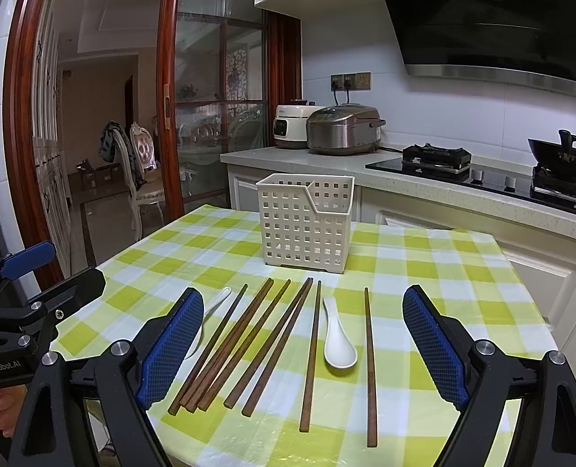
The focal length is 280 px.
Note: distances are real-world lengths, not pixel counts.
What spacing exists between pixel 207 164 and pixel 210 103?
336mm

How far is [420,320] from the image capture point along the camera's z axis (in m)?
0.10

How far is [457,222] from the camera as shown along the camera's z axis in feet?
1.99

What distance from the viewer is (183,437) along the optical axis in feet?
0.65

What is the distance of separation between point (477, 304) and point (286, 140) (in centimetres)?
116.7

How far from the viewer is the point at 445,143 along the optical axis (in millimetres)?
1054

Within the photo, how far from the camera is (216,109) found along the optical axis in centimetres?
137.8

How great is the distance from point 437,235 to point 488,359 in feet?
1.90

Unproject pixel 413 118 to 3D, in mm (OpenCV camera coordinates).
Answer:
(582, -534, 1125)

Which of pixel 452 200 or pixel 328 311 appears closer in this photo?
pixel 328 311

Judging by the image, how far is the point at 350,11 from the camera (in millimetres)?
1123

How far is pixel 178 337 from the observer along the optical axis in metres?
0.10

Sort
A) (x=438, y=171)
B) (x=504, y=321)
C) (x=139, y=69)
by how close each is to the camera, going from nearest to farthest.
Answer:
(x=504, y=321) < (x=438, y=171) < (x=139, y=69)

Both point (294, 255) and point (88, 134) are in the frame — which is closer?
point (294, 255)

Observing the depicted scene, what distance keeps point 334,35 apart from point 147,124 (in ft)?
13.67

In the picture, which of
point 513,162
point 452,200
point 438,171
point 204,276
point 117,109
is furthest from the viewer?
point 117,109

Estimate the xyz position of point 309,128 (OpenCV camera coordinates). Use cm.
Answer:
(8.8, -44.3, 111.4)

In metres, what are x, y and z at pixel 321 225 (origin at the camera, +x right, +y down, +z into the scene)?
(0.051, -0.012, 0.430)

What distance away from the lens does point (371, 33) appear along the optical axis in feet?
3.61

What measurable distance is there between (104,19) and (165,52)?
3304mm

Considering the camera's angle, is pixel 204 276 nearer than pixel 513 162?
Yes

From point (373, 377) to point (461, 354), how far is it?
0.22m

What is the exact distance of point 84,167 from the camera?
4227 mm
